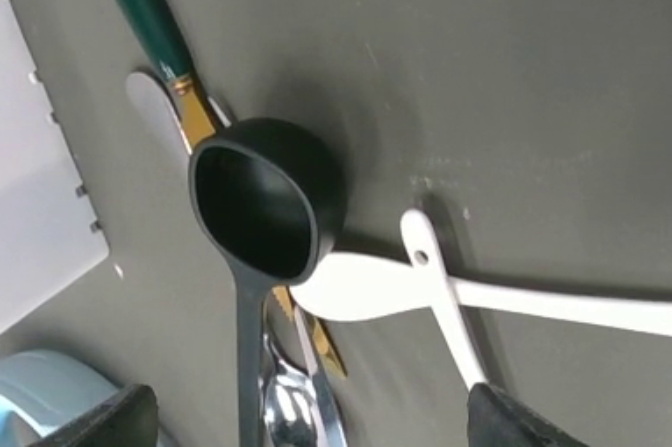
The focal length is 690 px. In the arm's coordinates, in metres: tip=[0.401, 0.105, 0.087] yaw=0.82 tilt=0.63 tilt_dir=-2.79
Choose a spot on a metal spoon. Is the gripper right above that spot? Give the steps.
Metal spoon: at (299, 439)
Where the gripper would land: (435, 270)
Error right in the image ~ -0.046 m
Error up in the image ~ -0.091 m
Image right, in the arm's axes = (cos(yaw), sin(yaw)) = (cos(0.82), sin(0.82)) = (0.682, 0.731)
Image up, in the arm's axes = (-sin(yaw), cos(yaw)) = (-0.731, 0.682)
Move = error right * image right + error up * image up = -0.046 * (0.682, 0.731) + (-0.091) * (-0.731, 0.682) = (0.035, -0.096) m
Target = tip + move = (0.401, 0.105) + (0.035, -0.096) = (0.436, 0.009) m
Length of the move = sqrt(0.035**2 + (-0.096)**2) = 0.102 m
Lined up (within 0.02 m)? 0.102 >= 0.02, so no
